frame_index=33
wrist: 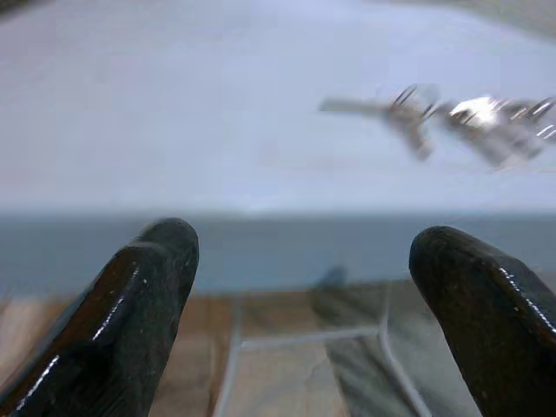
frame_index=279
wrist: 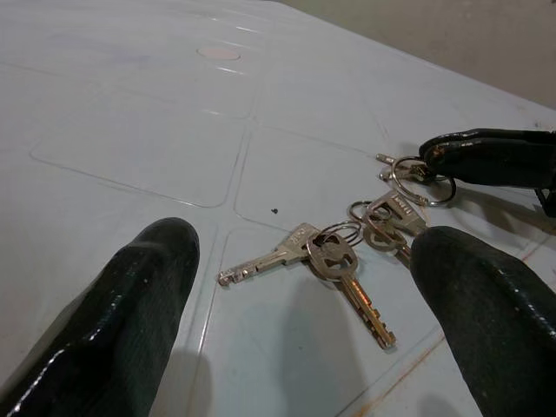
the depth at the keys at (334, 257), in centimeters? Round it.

It's 15 cm away.

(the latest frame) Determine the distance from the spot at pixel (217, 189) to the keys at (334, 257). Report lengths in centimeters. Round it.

roughly 7 cm

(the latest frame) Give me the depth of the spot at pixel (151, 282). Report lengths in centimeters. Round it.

Roughly 7 cm from the viewpoint.

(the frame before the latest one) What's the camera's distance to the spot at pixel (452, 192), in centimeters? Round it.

Its depth is about 15 cm.

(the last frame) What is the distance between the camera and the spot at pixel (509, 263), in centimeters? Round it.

7 cm or so.

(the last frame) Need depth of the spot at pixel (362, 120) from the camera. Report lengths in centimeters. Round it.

It's roughly 29 cm from the lens.

